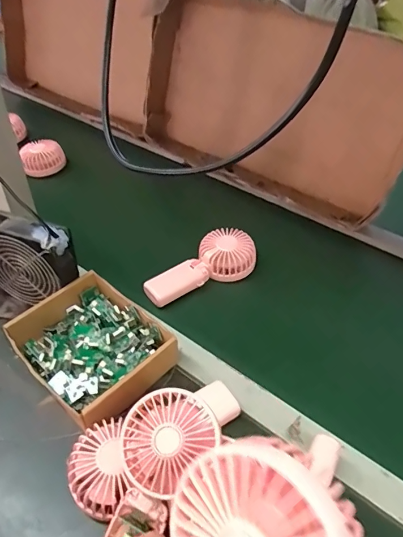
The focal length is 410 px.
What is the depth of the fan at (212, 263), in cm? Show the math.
Endpoints: (143, 284), (255, 245)
True span ~ 18.1 cm
Span in the image = sqrt((255 - 143)**2 + (284 - 245)**2) = 119 px
Distance from the camera = focal length * true span / span in the image = 410 * 18.1 / 119 = 62.4 cm
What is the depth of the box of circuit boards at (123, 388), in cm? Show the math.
Endpoints: (49, 296), (141, 397)
True span ~ 16.8 cm
Span in the image = sqrt((141 - 49)**2 + (397 - 296)**2) = 137 px
Distance from the camera = focal length * true span / span in the image = 410 * 16.8 / 137 = 50.3 cm
